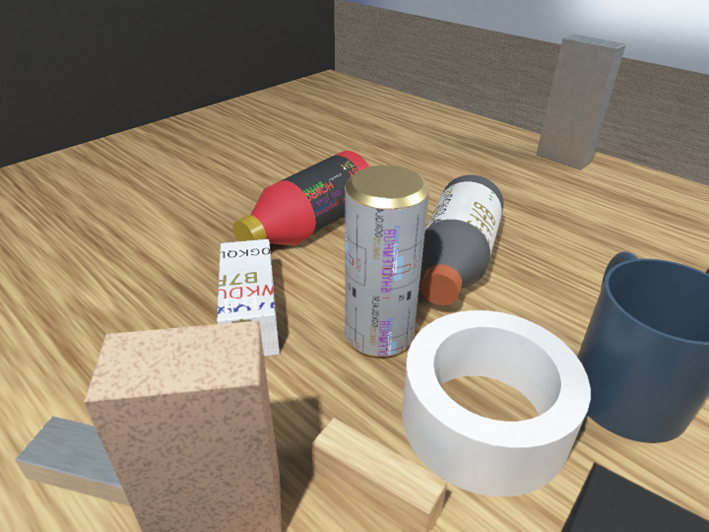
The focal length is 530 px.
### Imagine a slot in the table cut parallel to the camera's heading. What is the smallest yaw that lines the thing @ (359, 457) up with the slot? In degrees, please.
57 degrees

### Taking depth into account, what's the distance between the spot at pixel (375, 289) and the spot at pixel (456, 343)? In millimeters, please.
65 mm

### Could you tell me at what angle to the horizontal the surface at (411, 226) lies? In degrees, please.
90 degrees

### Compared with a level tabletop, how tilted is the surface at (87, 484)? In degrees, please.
89 degrees

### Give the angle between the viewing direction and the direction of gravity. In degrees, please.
53 degrees

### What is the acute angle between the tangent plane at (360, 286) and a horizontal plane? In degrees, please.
90 degrees

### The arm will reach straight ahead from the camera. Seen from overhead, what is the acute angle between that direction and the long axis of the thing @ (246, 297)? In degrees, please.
10 degrees

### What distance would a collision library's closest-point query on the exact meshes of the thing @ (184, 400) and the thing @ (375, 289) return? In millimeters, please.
110 mm

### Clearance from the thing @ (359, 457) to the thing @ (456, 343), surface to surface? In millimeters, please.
18 mm

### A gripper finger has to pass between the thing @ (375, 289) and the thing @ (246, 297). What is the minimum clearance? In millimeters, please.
51 mm

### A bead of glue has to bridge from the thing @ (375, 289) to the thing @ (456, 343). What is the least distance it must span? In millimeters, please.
22 mm

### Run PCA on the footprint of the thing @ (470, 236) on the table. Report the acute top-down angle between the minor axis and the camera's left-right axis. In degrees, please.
20 degrees

